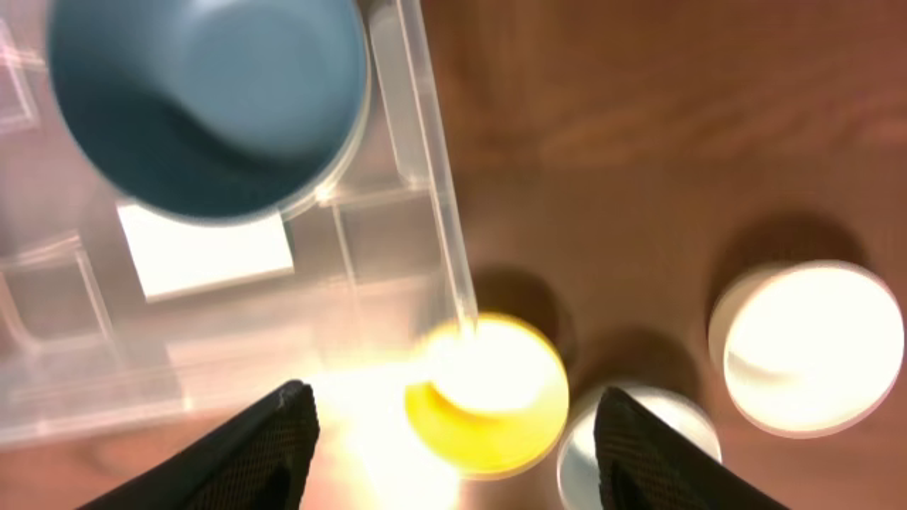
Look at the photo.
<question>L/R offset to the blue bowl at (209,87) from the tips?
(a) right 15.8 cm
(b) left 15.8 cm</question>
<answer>b</answer>
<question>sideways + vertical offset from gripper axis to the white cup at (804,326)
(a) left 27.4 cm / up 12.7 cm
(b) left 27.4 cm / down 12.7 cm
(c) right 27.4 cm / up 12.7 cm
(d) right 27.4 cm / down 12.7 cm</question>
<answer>d</answer>
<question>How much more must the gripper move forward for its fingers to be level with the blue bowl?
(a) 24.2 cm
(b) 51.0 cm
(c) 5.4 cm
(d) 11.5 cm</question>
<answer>a</answer>
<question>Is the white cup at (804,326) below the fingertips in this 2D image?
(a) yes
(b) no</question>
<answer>b</answer>
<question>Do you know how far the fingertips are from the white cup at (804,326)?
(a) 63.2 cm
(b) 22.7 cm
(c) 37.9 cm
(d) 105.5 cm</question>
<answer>c</answer>
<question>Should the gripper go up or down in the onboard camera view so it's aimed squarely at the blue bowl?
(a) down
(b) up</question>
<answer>b</answer>
